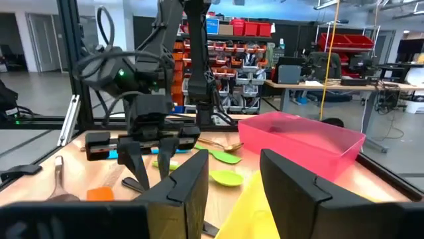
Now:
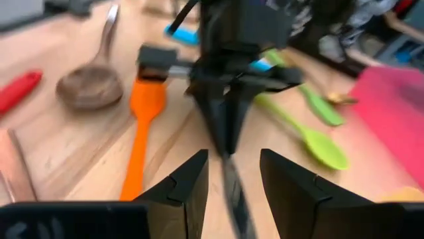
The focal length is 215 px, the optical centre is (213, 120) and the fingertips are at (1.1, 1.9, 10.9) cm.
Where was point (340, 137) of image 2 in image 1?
[239, 168]
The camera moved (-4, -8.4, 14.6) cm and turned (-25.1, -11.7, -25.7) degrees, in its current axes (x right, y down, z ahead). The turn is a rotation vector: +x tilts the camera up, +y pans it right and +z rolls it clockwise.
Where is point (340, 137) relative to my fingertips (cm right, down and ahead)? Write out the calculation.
In image 1: (239, 168)
Lens distortion: small
With the camera's turn undone = (239, 168) rotated by (25.1, 11.7, 25.7) degrees = (281, 92)
Disparity in x = 281 - 340 = -59 px
Pixels from centre = 281 - 213 = 68 px
Depth = (focal length * move right - pixels from centre * move ahead) / disparity = (215 * (-4) - 68 * 14.6) / (-59) = (-860 - 992.8) / (-59) = -1852.8 / (-59) = 31.4 cm
Right of the camera: about 18.7 cm
Down from the camera: about 2.5 cm
From the fingertips = (right, down, depth) - fingertips = (18.7, 2.5, 31.4) - (1.1, 1.9, 10.9) = (17.6, 0.6, 20.5) cm
Is that point where the fingertips would close? no
